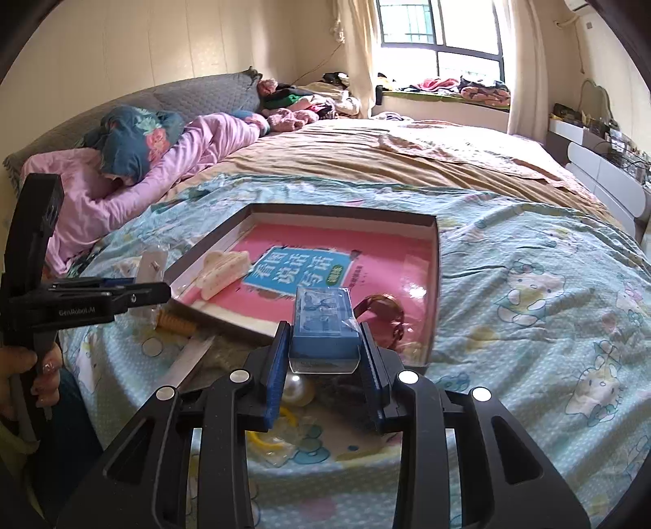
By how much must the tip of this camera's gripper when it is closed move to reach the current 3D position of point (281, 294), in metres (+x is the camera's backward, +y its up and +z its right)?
(-0.144, 0.007, -0.047)

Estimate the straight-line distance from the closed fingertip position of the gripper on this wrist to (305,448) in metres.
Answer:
0.093

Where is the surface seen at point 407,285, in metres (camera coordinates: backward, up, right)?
(-0.261, -0.019, 0.091)

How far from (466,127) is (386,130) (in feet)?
1.943

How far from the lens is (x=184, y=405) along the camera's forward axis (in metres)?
0.061

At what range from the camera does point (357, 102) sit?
203.3 cm

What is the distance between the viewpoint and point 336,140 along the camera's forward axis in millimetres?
966

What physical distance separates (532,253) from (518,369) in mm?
195

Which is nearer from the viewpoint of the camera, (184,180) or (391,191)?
(391,191)

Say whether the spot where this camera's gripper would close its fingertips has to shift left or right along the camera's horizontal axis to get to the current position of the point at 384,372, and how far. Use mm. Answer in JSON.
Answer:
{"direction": "right", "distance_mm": 19}

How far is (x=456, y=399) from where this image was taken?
0.065m

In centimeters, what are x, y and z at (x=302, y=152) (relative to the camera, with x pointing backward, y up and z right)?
(-84.2, 41.9, -7.3)

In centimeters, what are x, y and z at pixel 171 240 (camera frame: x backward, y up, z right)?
(-43.2, 5.4, -30.3)

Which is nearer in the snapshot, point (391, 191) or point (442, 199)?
point (442, 199)

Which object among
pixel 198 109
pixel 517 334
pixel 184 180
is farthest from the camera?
pixel 198 109

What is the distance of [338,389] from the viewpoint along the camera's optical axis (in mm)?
158

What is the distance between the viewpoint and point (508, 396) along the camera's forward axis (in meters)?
0.139

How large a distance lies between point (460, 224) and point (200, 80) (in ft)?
6.911

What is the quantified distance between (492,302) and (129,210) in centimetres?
83.5

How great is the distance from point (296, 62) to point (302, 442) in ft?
11.102

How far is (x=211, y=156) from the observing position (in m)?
0.944

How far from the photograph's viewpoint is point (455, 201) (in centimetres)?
39.5

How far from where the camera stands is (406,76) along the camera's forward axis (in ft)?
7.490

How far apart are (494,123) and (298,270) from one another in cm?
280.5

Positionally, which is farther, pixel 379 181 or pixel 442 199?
pixel 379 181

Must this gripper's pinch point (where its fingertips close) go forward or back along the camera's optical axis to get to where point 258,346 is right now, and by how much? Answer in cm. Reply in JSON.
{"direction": "forward", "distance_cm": 7.1}

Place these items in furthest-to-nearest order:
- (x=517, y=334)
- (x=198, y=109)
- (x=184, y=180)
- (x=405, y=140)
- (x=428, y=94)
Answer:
(x=428, y=94), (x=198, y=109), (x=184, y=180), (x=405, y=140), (x=517, y=334)
